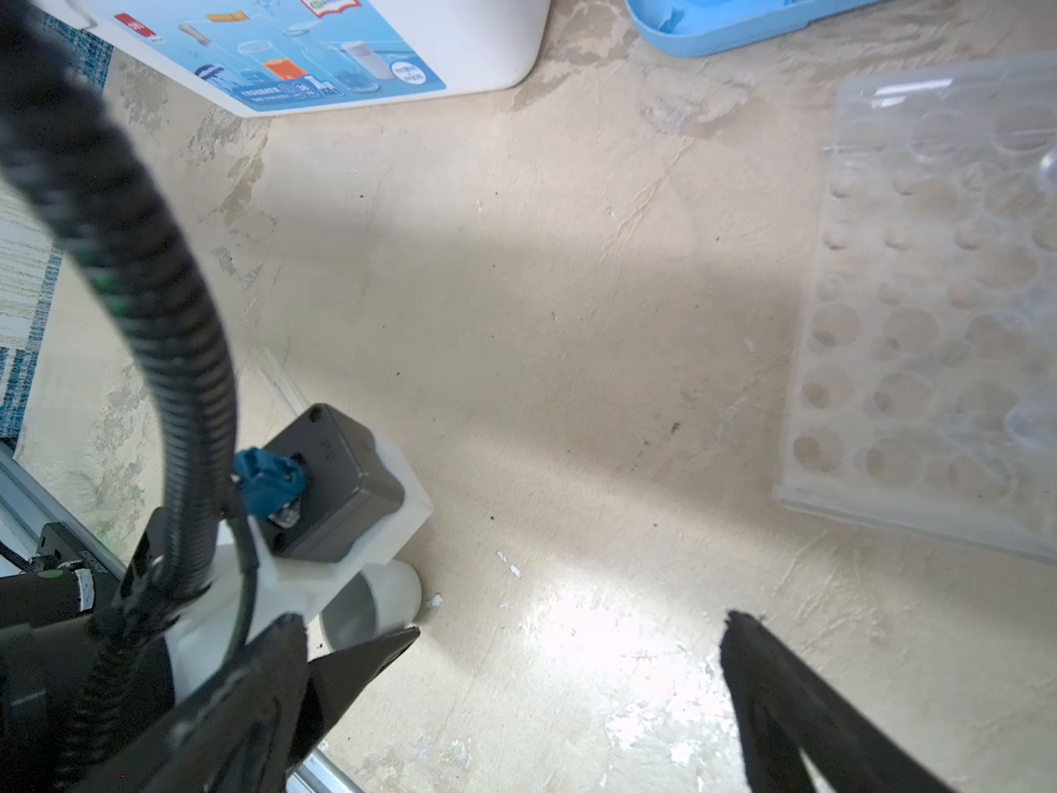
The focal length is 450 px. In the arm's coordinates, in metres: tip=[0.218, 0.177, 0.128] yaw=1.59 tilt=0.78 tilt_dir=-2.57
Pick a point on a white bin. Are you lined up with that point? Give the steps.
White bin: at (264, 56)
Going straight down, the gripper lands at: (632, 556)
Error right in the image ≈ -0.180 m
Error up in the image ≈ 0.257 m
Image right, in the arm's axes = (cos(yaw), sin(yaw)) = (cos(1.59), sin(1.59)) = (-0.019, 1.000)
Image up, in the arm's axes = (-sin(yaw), cos(yaw)) = (-1.000, -0.019)
Move = error right × image right + error up × image up = -0.180 × (-0.019, 1.000) + 0.257 × (-1.000, -0.019) = (-0.254, -0.185) m
Target = tip + move = (0.218, 0.177) + (-0.254, -0.185) = (-0.036, -0.008) m
Length of the move = √((-0.254)² + (-0.185)²) = 0.314 m
Lined up (within 0.02 m)? 0.314 ≥ 0.02, so no
